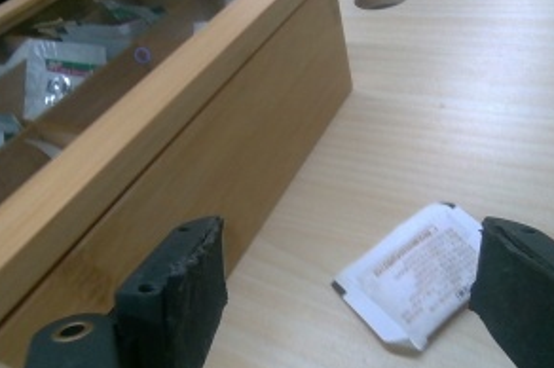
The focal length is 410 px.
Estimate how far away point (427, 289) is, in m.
0.168
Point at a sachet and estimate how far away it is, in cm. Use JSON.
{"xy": [414, 272], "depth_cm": 17.5}
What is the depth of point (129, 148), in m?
0.136
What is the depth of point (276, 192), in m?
0.221
